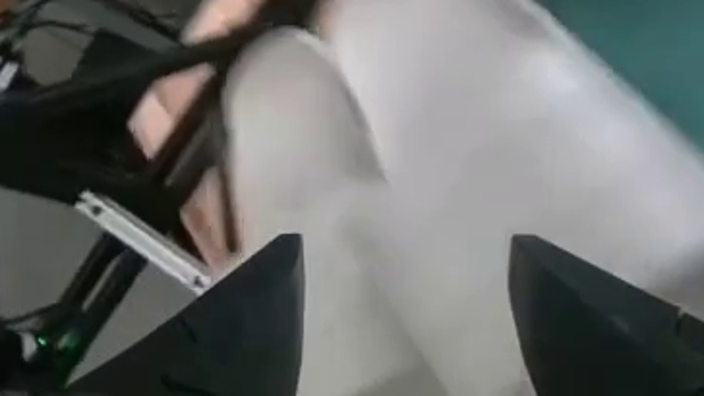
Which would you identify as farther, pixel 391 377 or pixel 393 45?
pixel 393 45

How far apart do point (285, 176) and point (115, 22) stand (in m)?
1.435

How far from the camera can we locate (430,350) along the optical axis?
0.699ft

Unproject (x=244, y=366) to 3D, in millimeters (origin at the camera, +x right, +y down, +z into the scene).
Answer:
(-11, 18, 69)

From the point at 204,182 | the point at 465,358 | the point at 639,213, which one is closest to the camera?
the point at 639,213

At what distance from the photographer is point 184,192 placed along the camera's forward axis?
67.0cm

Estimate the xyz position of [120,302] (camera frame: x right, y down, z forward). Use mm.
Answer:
(-255, 114, 708)

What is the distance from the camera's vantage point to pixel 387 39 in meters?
0.262

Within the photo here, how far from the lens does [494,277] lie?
0.197 m

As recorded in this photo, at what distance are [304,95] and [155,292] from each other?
1.365 ft

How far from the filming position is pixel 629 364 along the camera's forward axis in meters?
0.070

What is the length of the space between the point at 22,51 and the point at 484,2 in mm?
1657

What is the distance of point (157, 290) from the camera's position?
664 millimetres

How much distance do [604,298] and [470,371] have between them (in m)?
0.127

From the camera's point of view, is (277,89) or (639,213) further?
(277,89)

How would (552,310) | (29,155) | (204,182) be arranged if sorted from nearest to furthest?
(552,310)
(29,155)
(204,182)

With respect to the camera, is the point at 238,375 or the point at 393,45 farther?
the point at 393,45

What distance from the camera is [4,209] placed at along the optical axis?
3090 millimetres

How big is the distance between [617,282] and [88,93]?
538mm

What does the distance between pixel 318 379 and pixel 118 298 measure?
1.702 feet

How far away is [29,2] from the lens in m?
1.455

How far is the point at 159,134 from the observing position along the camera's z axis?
73.4 cm

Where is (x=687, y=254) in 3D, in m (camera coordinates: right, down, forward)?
(0.086, 0.014, 0.161)
